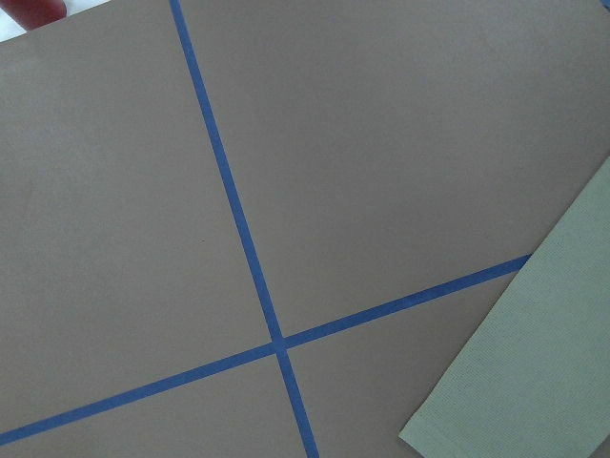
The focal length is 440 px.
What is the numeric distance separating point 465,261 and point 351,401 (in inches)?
6.16

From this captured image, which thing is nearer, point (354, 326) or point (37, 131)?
point (354, 326)

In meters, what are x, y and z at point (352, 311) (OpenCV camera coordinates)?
(0.041, 0.071, 0.392)

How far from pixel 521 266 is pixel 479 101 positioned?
0.158 metres

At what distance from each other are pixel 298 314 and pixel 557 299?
0.222 m

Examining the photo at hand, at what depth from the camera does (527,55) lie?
1.384ft

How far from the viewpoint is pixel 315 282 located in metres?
0.399

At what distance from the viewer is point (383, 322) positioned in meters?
0.388

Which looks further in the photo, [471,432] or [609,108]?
[609,108]

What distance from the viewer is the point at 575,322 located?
1.223 feet

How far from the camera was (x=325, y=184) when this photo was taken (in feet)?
1.363

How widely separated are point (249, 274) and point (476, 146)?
0.787 ft

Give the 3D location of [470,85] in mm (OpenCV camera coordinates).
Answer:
(157, -139, 421)

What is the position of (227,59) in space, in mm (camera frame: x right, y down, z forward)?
(-79, -174, 449)

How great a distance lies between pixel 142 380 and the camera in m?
0.397

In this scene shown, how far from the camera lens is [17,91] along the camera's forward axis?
1.520 feet

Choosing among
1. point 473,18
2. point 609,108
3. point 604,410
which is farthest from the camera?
point 473,18

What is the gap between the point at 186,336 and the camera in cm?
40.0

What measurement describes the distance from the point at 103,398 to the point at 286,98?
12.82 inches

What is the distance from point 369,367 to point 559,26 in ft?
1.213

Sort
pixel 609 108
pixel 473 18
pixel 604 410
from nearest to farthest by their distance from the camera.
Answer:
1. pixel 604 410
2. pixel 609 108
3. pixel 473 18

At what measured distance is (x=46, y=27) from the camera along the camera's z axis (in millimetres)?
475

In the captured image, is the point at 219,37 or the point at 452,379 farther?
the point at 219,37
